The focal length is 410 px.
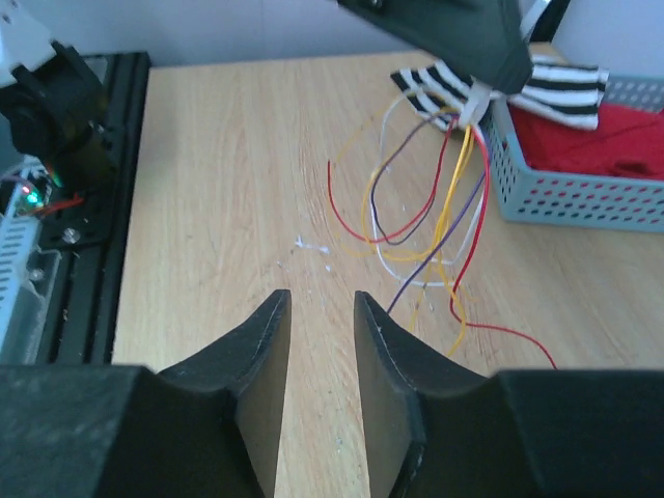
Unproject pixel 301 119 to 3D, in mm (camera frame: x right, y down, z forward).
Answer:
(-47, -188, 582)

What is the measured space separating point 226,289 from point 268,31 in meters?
0.51

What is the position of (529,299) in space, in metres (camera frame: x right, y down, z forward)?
(0.200, 0.049, 0.415)

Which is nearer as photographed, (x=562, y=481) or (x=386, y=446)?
(x=562, y=481)

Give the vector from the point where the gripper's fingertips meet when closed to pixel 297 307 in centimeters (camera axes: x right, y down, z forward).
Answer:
(-3.1, 3.7, 25.0)

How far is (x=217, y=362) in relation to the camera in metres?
0.08

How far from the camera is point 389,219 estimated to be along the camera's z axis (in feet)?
1.55

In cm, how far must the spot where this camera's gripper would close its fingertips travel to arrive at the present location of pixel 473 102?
12.3

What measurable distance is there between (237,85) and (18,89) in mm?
331

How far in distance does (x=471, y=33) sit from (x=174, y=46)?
2.187 feet

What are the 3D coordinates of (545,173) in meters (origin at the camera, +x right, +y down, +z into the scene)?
(0.213, -0.078, 0.408)

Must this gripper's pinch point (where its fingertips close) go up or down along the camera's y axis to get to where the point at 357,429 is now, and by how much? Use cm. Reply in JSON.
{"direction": "down", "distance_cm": 12.8}

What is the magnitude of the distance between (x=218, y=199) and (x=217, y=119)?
0.16 metres

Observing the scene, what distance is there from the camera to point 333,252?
442 mm

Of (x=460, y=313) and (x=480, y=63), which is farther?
(x=460, y=313)

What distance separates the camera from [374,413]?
3.63 inches

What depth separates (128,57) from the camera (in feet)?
2.17

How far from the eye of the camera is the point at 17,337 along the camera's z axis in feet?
1.20

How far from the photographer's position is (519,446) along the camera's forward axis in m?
0.03

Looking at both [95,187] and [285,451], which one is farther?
[95,187]

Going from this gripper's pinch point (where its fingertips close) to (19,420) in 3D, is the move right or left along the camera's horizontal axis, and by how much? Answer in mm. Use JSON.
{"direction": "left", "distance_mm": 19}

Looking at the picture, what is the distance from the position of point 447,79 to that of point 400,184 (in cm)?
25.8

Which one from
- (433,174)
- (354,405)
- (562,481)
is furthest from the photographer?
(433,174)

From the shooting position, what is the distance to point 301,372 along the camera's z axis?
1.181 ft

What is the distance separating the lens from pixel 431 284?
42.1 cm

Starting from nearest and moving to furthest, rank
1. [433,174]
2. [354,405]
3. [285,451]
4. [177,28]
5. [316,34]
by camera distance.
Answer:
1. [285,451]
2. [354,405]
3. [433,174]
4. [177,28]
5. [316,34]

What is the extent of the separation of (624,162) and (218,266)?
440mm
